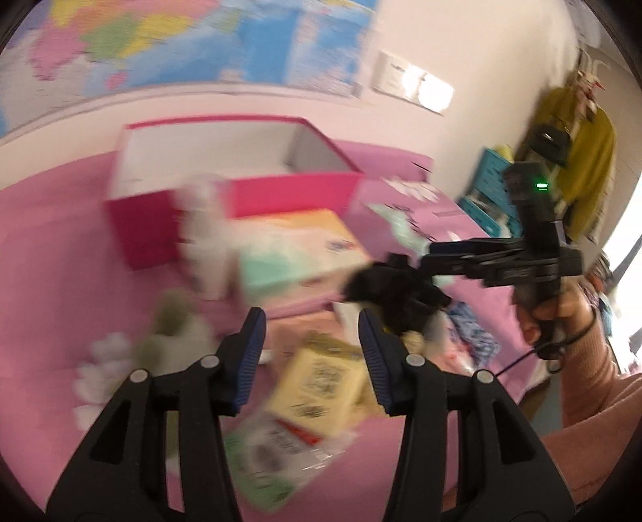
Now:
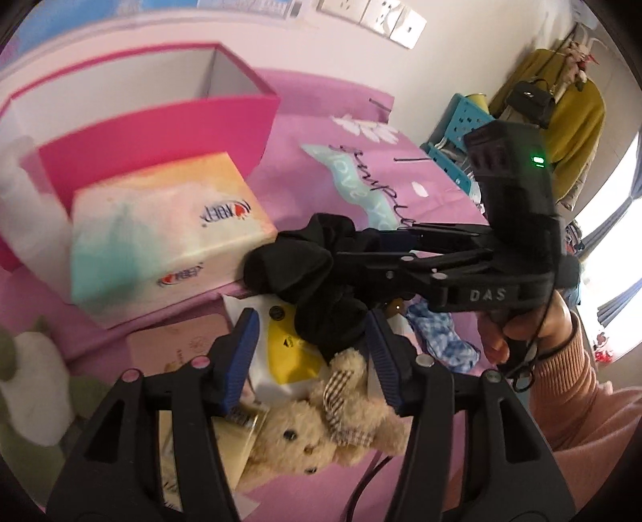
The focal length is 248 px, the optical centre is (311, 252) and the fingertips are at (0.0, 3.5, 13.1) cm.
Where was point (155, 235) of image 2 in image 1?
[302, 254]
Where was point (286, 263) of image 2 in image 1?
[378, 278]
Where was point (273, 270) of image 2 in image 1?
[371, 282]
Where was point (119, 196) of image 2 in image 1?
[270, 228]
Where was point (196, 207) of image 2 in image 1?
[323, 241]
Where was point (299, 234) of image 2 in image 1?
[383, 263]
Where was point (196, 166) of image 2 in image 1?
[315, 216]
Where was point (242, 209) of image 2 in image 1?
[352, 245]
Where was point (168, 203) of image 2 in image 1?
[305, 237]
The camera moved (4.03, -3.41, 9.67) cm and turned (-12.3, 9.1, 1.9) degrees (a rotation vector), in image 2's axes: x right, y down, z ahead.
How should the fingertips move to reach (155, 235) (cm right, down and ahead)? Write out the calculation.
In image 1: (302, 254)
Lens distortion: too large to triangulate
Estimated depth ≈ 11.1 cm
Right of the camera ≈ -8.1 cm
Down from the camera ≈ -0.9 cm
From the fingertips = (right, down, depth) − fingertips = (-8.1, -0.9, 11.1) − (0.0, 3.5, 13.1) = (-8.1, -4.4, -2.0) cm
Between the fingers? no
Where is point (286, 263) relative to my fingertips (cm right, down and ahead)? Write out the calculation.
In image 1: (378, 278)
Lens distortion: small
Corrected for the turn = (378, 278) rotated by (12.3, -9.1, -1.9) degrees = (337, 223)
Parallax in x = 337 − 286 = 51 px
Pixels from centre = 337 − 311 = 26 px
Depth = (focal length × move right − pixels from centre × move ahead) / parallax = (248 × 4.03 − 26 × 9.67) / 51 = (999.44 − 251.42) / 51 = 748.02 / 51 = 14.7 cm
Right of the camera = (x − centre x) × depth / focal length = (286 − 311) × 14.7 / 248 = -1.5 cm
Down from the camera = (y − centre y) × depth / focal length = (263 − 252) × 14.7 / 248 = 0.7 cm
From the fingertips = (right, down, depth) − fingertips = (-1.5, 0.7, 14.7) − (0.0, 3.5, 13.1) = (-1.5, -2.8, 1.6) cm
Between the fingers? no
